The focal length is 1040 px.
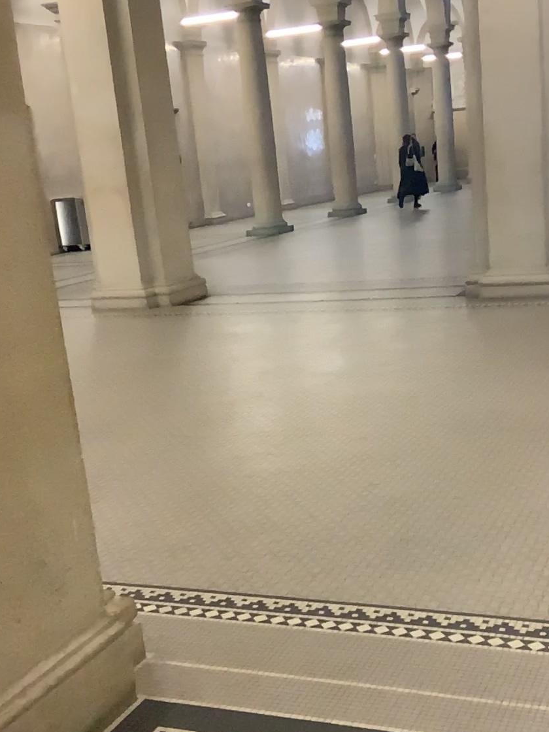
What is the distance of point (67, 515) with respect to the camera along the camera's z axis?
2.83m

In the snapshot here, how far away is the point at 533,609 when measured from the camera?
3.28 metres

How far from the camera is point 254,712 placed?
9.38ft

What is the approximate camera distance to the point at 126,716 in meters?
2.90

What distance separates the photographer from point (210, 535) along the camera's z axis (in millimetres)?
4223

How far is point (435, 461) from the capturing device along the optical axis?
15.7 ft

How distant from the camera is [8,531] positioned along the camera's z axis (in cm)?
260

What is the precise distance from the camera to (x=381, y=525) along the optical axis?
413cm

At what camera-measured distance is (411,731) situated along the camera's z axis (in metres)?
2.66
